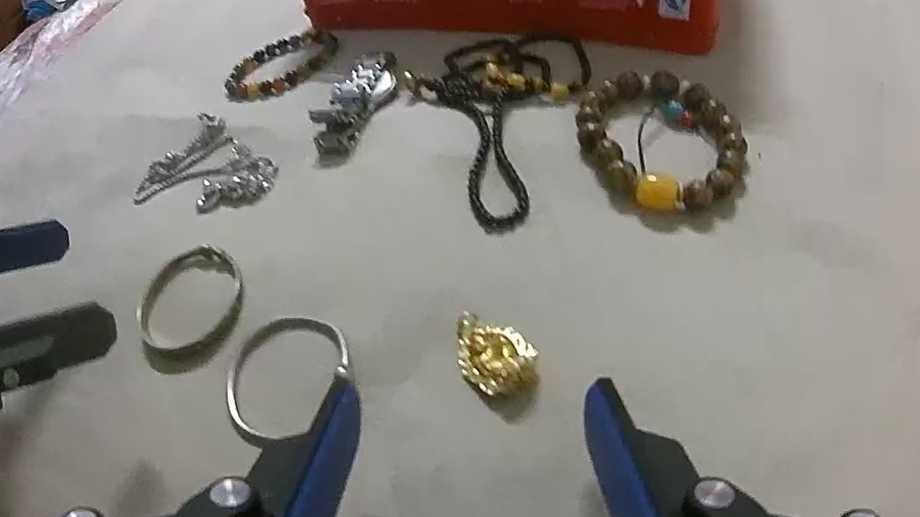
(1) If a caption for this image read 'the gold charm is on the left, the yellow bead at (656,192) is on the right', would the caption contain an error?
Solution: no
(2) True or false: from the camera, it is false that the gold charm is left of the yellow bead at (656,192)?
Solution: false
